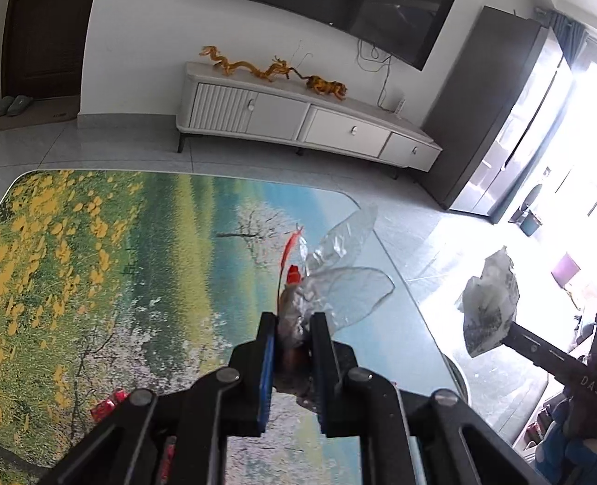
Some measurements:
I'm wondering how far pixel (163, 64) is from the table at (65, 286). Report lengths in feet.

4.6 feet

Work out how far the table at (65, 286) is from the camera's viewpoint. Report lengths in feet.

0.7 feet

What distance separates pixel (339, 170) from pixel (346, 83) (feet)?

1.9 feet

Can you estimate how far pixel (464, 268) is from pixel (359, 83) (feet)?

4.4 feet

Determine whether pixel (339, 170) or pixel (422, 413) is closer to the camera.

pixel (422, 413)

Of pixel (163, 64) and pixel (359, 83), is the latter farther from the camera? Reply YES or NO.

YES

